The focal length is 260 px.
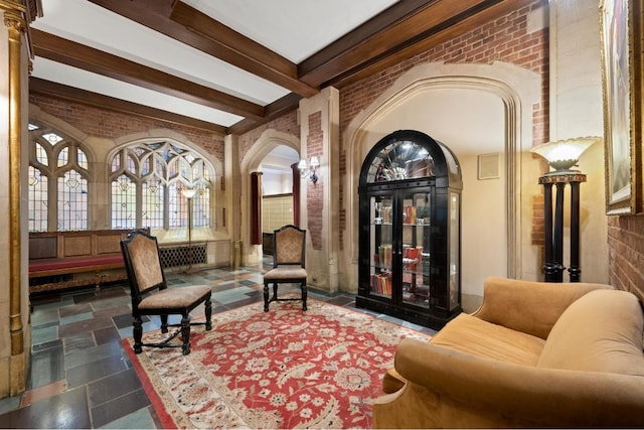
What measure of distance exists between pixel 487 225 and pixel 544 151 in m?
1.08

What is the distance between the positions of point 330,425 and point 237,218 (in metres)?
6.09

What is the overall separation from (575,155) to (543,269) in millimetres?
1063

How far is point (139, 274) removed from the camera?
2.61m

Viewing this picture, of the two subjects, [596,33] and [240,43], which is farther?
[240,43]

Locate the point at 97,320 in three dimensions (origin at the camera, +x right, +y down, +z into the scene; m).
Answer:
(-2.86, 1.35, 3.29)

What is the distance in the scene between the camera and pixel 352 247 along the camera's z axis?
14.5ft

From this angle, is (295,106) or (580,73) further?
(295,106)

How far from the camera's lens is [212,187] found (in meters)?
7.09

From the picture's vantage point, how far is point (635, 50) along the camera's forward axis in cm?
109

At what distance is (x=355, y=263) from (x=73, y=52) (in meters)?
5.06

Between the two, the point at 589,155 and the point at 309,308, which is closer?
the point at 589,155

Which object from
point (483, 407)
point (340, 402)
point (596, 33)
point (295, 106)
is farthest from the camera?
point (295, 106)

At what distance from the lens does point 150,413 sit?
1.75 metres

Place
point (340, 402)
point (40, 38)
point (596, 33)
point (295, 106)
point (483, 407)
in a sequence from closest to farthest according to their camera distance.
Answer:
point (483, 407), point (340, 402), point (596, 33), point (40, 38), point (295, 106)

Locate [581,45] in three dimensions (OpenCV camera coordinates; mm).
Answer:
(2421, -1579, 2416)

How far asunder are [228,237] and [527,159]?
6.46 metres

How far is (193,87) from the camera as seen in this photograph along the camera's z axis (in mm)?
4672

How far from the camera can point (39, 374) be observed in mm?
2174

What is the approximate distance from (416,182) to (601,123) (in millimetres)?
1662

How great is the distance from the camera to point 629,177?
50.1 inches

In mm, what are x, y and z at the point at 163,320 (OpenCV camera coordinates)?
(-1825, 1217, 2979)

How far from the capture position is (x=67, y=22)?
3158 mm
